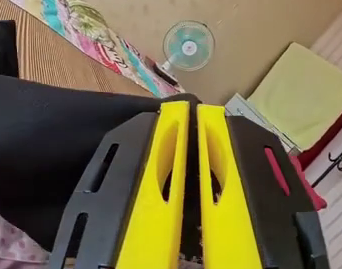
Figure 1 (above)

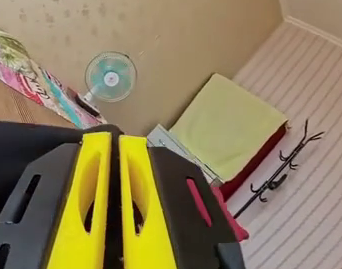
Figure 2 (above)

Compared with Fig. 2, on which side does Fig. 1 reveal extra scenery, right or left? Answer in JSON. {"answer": "left"}
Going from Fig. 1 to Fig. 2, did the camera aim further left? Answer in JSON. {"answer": "no"}
